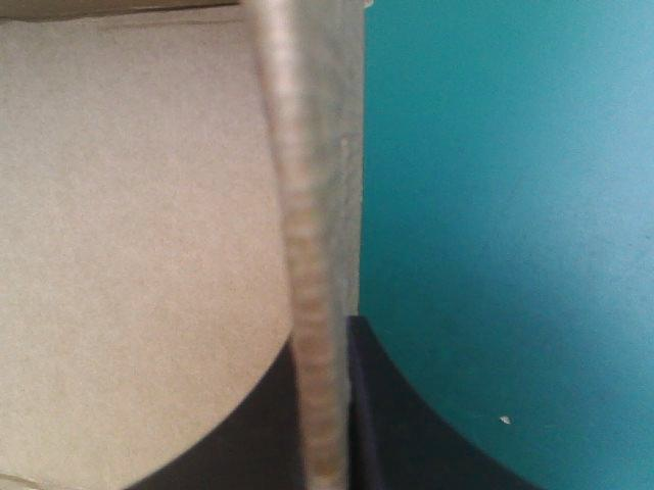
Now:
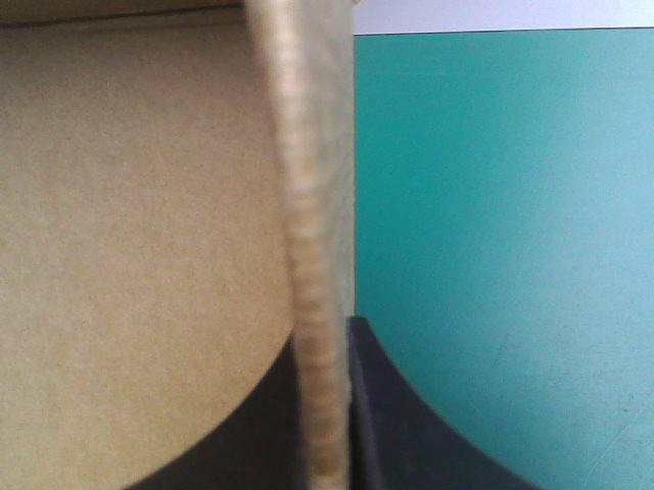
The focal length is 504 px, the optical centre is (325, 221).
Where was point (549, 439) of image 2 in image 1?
[556, 266]
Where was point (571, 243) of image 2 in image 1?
[605, 57]
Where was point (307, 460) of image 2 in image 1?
on the gripper
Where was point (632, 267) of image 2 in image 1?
out of view
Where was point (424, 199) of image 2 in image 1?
[440, 22]
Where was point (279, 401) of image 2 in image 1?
on the gripper
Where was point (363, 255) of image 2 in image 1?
[372, 92]
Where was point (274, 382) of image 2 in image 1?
on the gripper
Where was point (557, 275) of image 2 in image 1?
[584, 95]
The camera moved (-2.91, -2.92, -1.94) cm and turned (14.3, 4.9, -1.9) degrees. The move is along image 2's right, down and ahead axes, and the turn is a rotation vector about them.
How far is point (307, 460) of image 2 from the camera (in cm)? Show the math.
Match in image 1: it moves with the camera, so can't triangulate
Estimated depth ≈ 6.6 cm
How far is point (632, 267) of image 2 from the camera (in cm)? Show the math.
Match in image 1: out of view, so can't triangulate
Estimated depth ≈ 34.2 cm
